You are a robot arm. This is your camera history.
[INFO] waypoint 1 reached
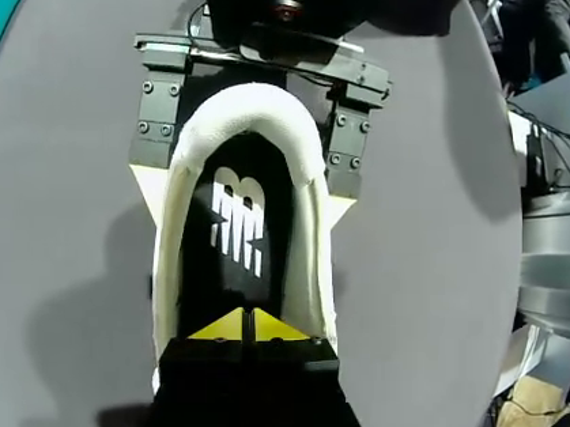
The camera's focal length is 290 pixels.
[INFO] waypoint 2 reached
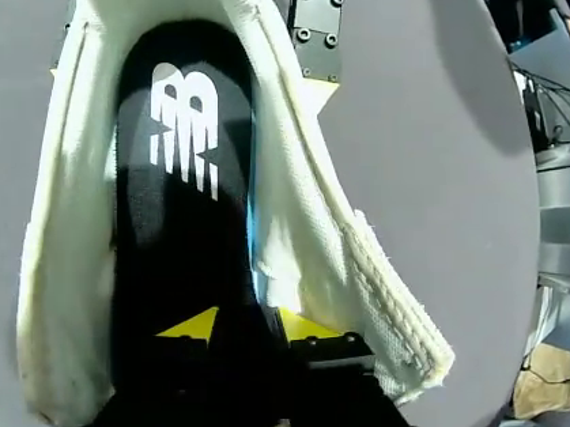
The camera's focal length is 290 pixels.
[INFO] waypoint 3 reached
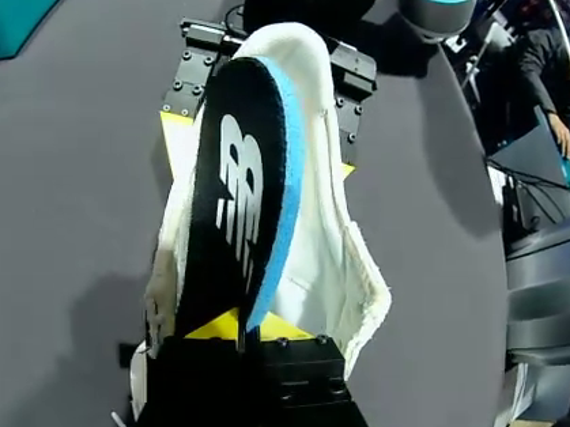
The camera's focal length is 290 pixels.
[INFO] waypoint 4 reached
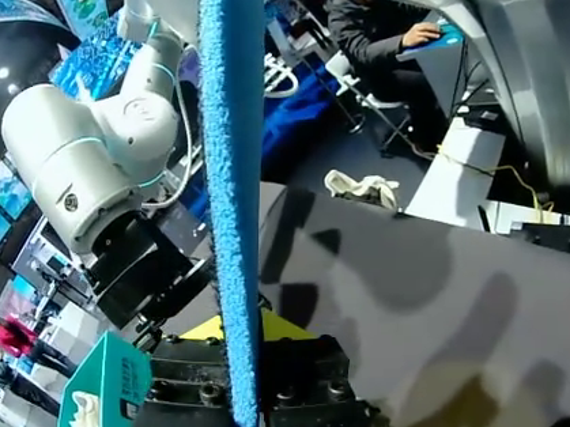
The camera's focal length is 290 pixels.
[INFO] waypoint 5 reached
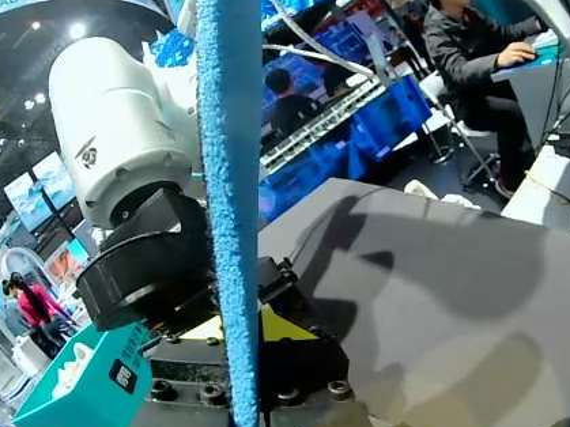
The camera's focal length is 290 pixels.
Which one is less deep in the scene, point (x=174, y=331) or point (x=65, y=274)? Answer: Point (x=174, y=331) is closest.
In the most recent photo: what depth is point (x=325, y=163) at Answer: Roughly 2.376 m from the viewpoint.
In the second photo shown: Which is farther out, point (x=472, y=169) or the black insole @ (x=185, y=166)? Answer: The more distant is point (x=472, y=169).
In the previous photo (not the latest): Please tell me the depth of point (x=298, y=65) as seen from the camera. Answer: Point (x=298, y=65) sits about 2.406 m away.
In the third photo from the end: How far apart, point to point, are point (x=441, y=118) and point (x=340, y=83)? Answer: Best guess: 0.237 m.
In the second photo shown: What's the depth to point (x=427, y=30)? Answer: Looks like 0.192 m.
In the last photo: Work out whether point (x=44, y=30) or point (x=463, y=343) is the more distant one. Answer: My answer is point (x=44, y=30).
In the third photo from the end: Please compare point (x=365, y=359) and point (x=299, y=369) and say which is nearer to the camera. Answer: Point (x=299, y=369) is nearer the lens.
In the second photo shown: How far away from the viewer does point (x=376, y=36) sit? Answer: Around 0.178 m.
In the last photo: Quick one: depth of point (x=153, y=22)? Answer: About 4.292 m from the camera.
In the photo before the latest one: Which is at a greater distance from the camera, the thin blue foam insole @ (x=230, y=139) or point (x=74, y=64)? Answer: Point (x=74, y=64), by depth.
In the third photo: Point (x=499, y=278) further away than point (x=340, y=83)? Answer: yep
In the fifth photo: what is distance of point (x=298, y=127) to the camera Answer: The depth is 2.473 m.
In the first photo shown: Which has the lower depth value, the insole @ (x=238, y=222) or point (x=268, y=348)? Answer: Point (x=268, y=348), by the look of it.
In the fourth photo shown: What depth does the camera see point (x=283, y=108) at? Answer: Looks like 2.465 m.
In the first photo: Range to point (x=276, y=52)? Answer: 0.116 m, roughly.
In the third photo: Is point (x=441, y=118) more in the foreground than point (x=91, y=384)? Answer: nope
